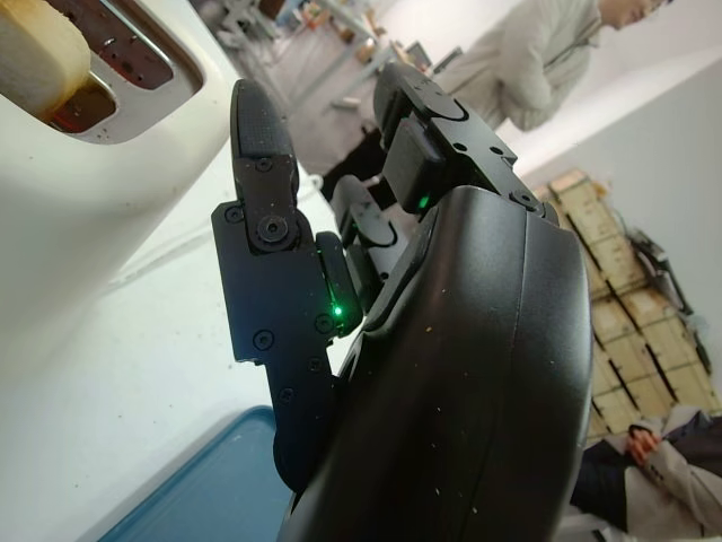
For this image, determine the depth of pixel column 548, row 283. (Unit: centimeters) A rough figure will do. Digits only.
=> 6
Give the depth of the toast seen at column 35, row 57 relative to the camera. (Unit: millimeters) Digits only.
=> 78
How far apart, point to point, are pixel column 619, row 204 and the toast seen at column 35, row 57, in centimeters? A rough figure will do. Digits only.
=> 322
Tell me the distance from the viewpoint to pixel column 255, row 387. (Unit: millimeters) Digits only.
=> 275
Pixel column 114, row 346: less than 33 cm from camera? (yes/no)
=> Yes.
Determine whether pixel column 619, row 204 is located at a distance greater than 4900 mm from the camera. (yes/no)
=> No.
